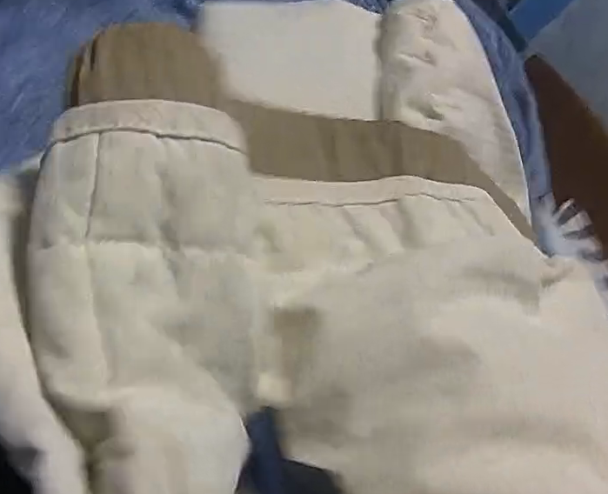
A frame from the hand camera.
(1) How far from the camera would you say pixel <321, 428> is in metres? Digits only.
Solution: 0.115
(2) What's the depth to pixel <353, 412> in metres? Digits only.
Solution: 0.118
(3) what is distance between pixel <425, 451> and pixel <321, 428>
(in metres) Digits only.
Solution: 0.025
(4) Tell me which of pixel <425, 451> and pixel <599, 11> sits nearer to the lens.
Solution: pixel <425, 451>
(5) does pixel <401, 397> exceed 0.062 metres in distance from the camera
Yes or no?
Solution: Yes.
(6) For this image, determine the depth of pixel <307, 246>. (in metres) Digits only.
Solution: 0.145
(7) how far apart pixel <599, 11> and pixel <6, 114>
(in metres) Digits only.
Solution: 1.686
